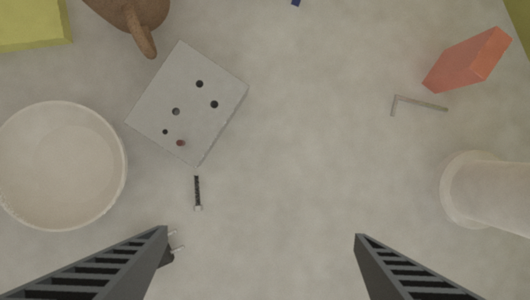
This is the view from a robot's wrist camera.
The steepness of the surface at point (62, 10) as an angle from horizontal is 89 deg.
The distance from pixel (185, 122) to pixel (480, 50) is 282 millimeters.
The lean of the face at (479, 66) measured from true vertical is 90 deg.
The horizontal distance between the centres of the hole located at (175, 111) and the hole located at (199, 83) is 34 millimeters.
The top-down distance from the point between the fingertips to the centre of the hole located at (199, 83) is 98 millimeters.
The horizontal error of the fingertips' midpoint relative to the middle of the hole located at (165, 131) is 84 millimeters.
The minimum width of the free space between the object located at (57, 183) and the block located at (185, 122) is 15 millimeters.
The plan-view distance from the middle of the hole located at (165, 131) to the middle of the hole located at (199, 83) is 55 millimeters.
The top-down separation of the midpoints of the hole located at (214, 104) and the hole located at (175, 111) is 36 millimeters.
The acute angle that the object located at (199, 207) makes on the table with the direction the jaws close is 84 deg.
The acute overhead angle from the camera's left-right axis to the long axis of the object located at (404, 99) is 13 deg.
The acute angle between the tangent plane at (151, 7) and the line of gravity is 2 deg.
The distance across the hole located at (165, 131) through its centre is 5 millimeters.
